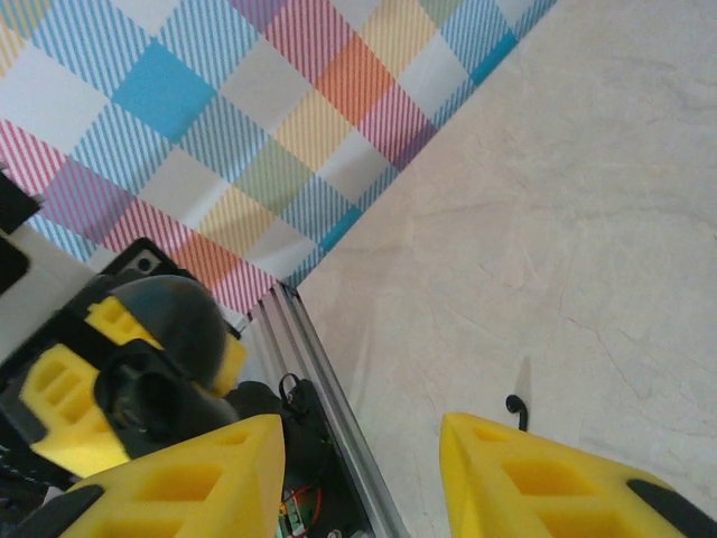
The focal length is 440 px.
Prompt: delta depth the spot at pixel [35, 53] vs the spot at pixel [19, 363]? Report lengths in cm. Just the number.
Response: 30.3

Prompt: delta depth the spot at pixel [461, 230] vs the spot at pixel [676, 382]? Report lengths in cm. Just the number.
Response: 20.3

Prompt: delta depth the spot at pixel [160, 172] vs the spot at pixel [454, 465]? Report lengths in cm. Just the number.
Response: 49.2

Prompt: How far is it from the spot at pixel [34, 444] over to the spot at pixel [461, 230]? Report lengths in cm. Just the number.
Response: 44.8

